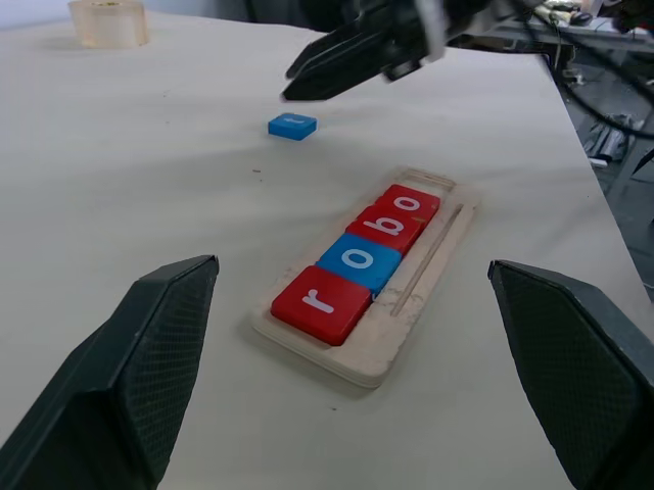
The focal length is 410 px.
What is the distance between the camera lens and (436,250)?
215mm

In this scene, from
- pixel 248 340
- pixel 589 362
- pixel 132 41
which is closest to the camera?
pixel 589 362

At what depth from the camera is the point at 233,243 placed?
0.710ft

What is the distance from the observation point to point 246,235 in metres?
0.223

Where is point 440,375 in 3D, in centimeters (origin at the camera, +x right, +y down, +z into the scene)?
(4.4, 5.0, 15.7)

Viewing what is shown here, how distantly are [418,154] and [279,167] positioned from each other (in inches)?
4.53

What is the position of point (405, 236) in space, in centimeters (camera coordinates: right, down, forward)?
(4.1, -0.6, 21.2)

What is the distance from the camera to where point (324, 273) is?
18.5 centimetres

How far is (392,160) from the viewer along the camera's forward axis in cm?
31.1

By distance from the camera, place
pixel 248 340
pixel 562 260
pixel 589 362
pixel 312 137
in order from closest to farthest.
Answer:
pixel 589 362 < pixel 248 340 < pixel 562 260 < pixel 312 137

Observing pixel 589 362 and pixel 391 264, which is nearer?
pixel 589 362

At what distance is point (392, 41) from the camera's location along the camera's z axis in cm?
23.9

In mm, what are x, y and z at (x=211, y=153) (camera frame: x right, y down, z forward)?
(-88, -71, 303)

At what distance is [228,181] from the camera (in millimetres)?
269

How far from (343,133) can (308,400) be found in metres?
0.260

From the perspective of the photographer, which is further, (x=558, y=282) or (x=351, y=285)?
(x=351, y=285)

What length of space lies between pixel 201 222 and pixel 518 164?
252 millimetres

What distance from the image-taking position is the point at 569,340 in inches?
2.78

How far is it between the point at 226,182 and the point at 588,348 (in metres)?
0.237

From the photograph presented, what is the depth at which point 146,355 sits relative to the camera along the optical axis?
6.4 cm

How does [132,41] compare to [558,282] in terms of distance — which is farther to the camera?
[132,41]

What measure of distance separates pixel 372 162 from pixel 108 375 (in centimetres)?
27.1

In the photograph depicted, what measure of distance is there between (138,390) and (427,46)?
24.8 cm
